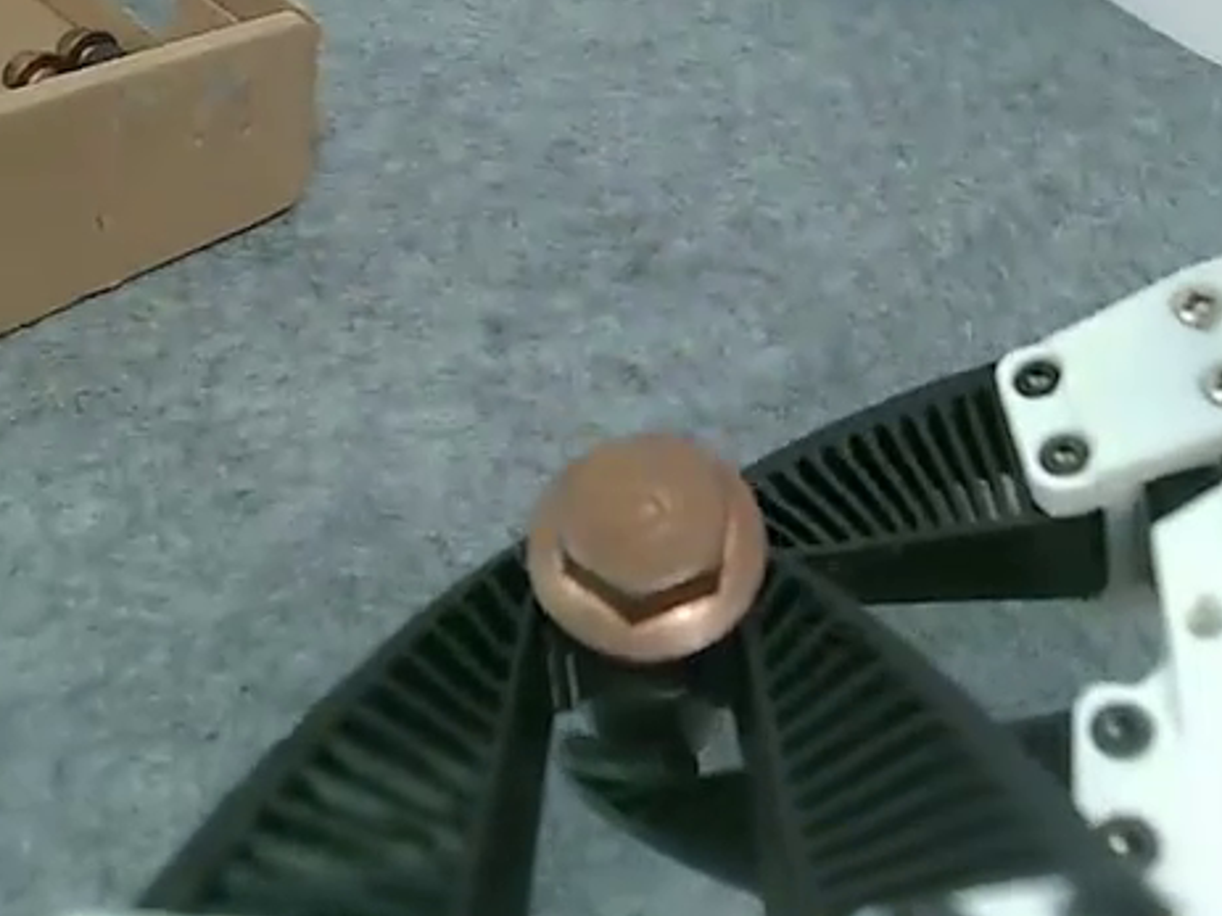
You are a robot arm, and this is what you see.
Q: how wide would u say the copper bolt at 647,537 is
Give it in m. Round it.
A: Around 0.02m
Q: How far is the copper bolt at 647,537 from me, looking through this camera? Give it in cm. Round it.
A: Around 11cm
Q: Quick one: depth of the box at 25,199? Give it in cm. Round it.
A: Around 30cm
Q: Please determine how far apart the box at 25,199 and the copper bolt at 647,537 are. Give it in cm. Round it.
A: Around 26cm
